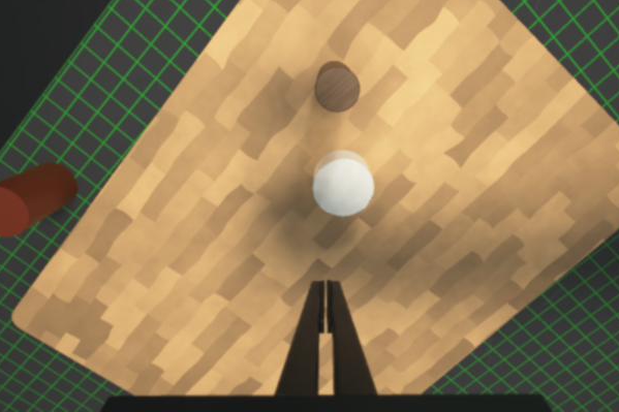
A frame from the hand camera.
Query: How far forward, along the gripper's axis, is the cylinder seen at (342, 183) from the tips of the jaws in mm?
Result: 167 millimeters
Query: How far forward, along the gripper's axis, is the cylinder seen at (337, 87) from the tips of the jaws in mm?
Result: 111 millimeters
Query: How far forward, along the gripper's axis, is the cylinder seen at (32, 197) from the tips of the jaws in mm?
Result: 149 millimeters
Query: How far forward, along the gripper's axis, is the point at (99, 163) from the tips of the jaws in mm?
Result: 199 millimeters
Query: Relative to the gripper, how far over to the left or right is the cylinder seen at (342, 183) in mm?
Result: right 14 millimeters
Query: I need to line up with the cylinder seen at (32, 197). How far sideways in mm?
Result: left 222 millimeters
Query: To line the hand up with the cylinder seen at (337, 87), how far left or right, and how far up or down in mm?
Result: right 7 millimeters, up 61 millimeters
